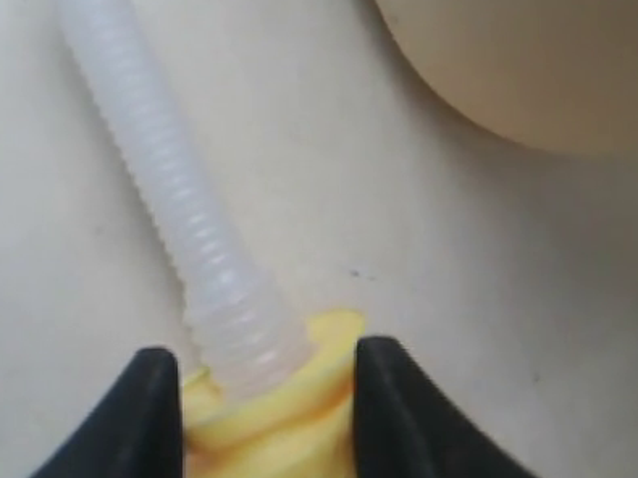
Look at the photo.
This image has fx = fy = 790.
### Work out how far point 399,165 is from the camera's viewpoint.
15.1 centimeters

### Tell me how far into the scene point 325,8 sits, measured from the camera.
14.8 centimeters

### Hey, which is nearer the camera, point 548,4 or point 359,184?
Point 548,4

### Could you figure out which of point 320,42 and point 467,470 is farther away?
Point 320,42

### From where this photo was taken, how far away is point 435,272?
15.2 centimeters

### how far is it point 359,184 to point 399,165
0.9 centimeters

### Not the pixel distance, the real one: how far is point 548,4 from point 435,272?
6.1 centimeters

